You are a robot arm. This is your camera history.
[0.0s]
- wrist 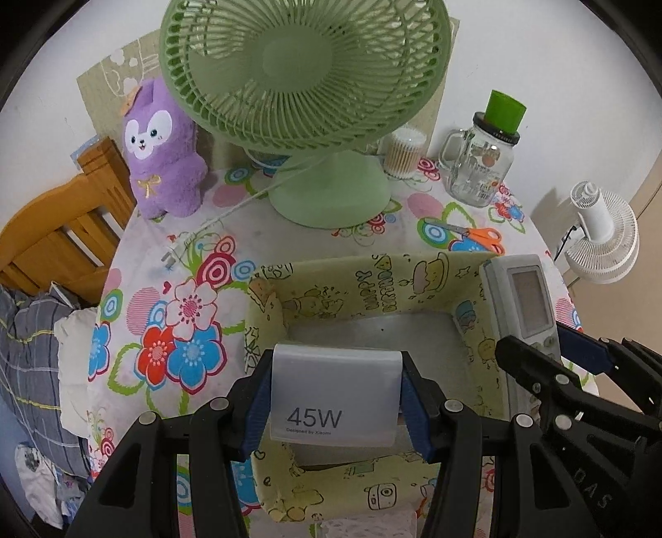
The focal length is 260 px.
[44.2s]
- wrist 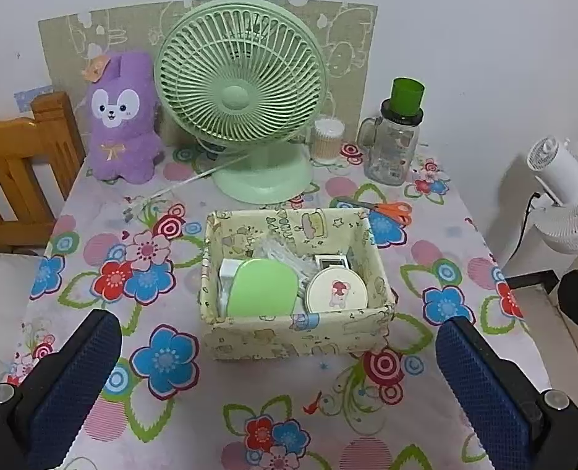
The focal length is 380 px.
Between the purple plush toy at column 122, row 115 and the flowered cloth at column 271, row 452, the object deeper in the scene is the purple plush toy.
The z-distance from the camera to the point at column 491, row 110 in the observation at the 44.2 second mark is 0.743 metres.
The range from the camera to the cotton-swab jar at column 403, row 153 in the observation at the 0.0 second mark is 0.331 metres.
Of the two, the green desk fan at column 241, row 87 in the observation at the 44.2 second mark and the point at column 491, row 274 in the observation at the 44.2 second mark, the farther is the point at column 491, row 274 in the observation at the 44.2 second mark.
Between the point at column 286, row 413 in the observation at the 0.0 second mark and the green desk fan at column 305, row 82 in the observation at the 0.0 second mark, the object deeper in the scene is the green desk fan at column 305, row 82 in the observation at the 0.0 second mark.
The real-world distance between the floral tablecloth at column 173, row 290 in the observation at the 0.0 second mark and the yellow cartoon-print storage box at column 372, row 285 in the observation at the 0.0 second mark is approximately 0.236 metres.
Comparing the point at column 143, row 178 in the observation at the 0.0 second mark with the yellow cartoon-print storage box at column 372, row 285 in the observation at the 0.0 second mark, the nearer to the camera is the yellow cartoon-print storage box at column 372, row 285 in the observation at the 0.0 second mark.
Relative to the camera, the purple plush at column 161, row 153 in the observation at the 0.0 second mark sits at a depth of 0.240 metres.
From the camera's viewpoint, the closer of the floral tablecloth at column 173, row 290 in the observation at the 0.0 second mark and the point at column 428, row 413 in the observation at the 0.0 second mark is the point at column 428, row 413 in the observation at the 0.0 second mark.
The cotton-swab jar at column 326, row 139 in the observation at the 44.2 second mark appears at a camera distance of 0.658 metres.
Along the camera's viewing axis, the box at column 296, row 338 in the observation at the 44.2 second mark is 0.388 metres out.
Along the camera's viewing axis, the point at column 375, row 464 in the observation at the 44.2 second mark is 0.352 metres out.
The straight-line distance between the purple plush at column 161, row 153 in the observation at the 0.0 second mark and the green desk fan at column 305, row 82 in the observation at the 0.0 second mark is 0.241 metres.
